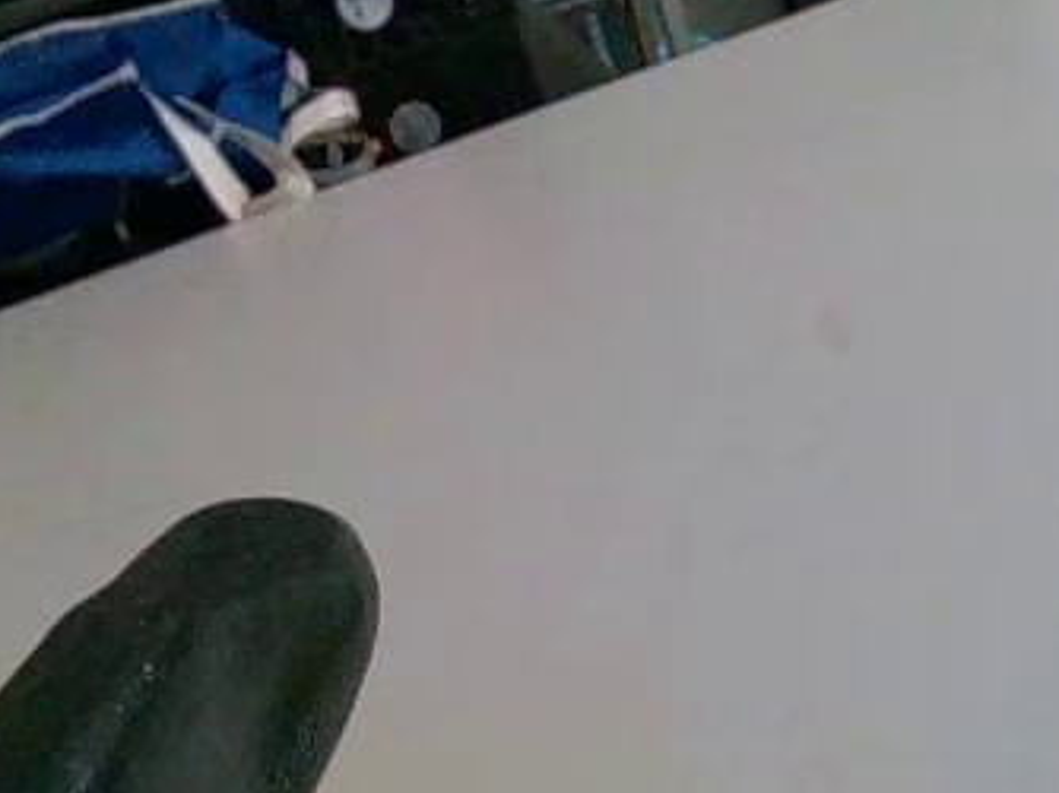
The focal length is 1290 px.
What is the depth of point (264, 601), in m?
0.084
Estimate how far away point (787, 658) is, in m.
0.307
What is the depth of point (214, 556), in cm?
8.5
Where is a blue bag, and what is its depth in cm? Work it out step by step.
Position in the image: (80, 115)
Edges: (44, 31), (96, 230)
Size in the image = sqrt((96 - 44)**2 + (230 - 31)**2) = 206 px
Actual size ~ 13.6 cm
Distance from the camera = focal length * actual size / size in the image = 1290 * 13.6 / 206 = 85.2 cm
